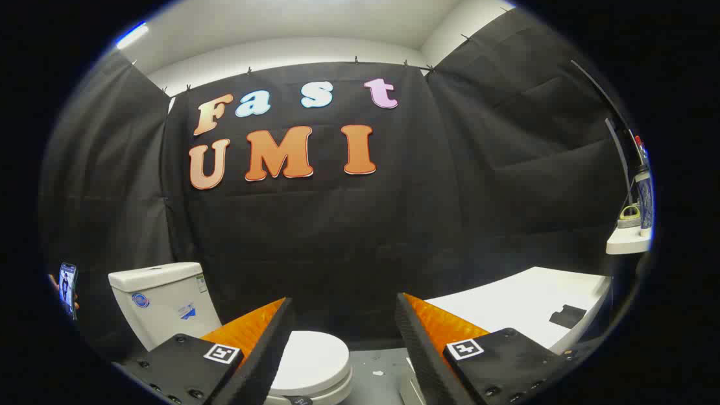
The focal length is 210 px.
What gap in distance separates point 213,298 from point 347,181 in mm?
1163

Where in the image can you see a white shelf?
(628, 239)

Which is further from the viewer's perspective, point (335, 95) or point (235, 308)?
point (335, 95)

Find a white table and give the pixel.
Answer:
[521,304]

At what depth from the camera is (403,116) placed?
1.173m

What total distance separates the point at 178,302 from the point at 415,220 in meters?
1.108

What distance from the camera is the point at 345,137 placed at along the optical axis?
1.126 meters

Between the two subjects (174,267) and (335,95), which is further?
(335,95)

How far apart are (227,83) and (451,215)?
1.889 metres

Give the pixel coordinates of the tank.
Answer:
(161, 297)

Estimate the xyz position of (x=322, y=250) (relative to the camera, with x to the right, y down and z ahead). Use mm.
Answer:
(-190, 276, 1037)

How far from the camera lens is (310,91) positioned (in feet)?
3.801

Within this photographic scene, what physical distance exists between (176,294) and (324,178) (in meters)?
0.900

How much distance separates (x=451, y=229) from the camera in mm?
1096

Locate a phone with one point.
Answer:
(67, 287)

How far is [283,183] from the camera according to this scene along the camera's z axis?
106.5 centimetres

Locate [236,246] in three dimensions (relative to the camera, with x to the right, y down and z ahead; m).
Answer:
(-0.676, 0.273, 1.002)

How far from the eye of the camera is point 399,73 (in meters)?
1.225

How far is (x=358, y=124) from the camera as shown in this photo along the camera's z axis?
44.95 inches

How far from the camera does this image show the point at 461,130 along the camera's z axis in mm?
1098

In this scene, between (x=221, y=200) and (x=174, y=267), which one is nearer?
(x=174, y=267)
